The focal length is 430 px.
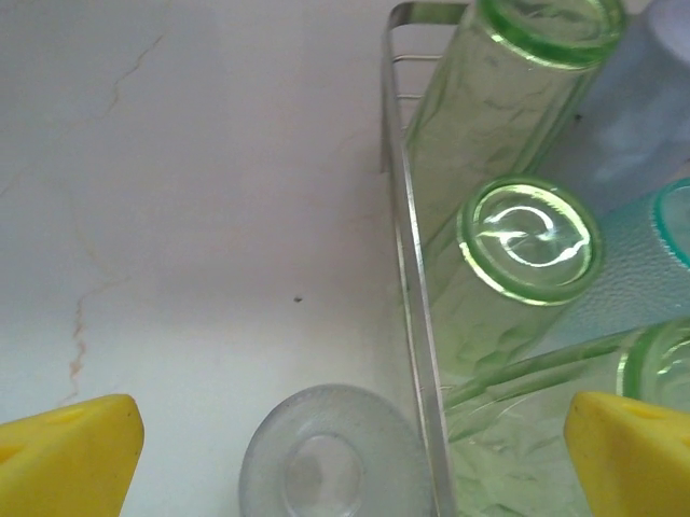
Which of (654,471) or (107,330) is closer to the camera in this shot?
(654,471)

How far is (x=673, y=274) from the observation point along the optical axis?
17.7cm

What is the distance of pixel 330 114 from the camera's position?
0.35 m

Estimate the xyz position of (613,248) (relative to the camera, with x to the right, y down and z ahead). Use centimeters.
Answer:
(12.6, -0.5, 19.7)

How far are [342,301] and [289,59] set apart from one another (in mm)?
229

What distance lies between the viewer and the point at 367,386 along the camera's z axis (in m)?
0.25

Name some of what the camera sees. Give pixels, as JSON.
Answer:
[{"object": "rack wall", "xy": [415, 303]}, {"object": "clear cup", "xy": [335, 464]}]

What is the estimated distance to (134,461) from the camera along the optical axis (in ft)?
0.30

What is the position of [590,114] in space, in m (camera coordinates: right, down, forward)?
(0.128, -0.075, 0.219)

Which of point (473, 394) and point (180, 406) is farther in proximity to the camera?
point (180, 406)

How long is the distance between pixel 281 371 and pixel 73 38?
0.33 metres

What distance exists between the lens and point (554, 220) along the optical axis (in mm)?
183

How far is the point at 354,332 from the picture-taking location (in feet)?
0.88

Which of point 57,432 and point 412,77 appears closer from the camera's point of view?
point 57,432

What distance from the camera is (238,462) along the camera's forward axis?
22.8cm

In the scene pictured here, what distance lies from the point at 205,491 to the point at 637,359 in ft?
0.69

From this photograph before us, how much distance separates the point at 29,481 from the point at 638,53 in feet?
0.84

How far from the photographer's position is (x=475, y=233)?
176mm
